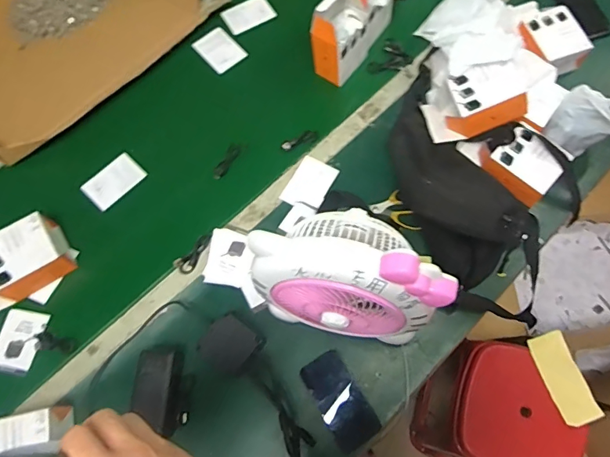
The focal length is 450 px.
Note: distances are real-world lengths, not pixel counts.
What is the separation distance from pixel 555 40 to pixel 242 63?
62.1 cm

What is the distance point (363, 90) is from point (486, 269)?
1.403 ft

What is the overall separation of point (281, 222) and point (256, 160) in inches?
5.40

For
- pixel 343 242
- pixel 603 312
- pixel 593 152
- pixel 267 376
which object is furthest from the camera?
pixel 603 312

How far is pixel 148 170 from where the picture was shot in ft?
2.896

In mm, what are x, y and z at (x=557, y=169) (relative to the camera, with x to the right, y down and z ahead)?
(433, -101, 723)

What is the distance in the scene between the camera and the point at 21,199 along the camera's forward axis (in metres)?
0.879

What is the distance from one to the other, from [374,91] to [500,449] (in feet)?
2.605

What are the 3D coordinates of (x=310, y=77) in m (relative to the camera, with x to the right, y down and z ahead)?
(0.015, -0.309, 0.920)

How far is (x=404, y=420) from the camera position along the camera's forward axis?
1.329 metres

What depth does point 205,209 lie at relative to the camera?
849 millimetres

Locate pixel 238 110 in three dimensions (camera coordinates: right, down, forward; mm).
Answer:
(-125, -231, 896)

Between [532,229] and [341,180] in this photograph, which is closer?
[532,229]

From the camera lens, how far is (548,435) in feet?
2.885

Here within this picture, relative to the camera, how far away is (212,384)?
71.4 cm

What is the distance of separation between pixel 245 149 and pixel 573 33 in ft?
2.194

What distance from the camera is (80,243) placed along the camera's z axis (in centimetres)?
85.2

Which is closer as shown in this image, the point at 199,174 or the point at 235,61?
the point at 199,174

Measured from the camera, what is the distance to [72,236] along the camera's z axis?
859 mm

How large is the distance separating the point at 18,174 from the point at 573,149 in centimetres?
101.8

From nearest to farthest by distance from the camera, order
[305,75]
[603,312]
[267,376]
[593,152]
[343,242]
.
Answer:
[343,242] < [267,376] < [593,152] < [305,75] < [603,312]

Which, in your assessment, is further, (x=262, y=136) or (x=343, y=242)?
(x=262, y=136)

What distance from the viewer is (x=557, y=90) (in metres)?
0.758
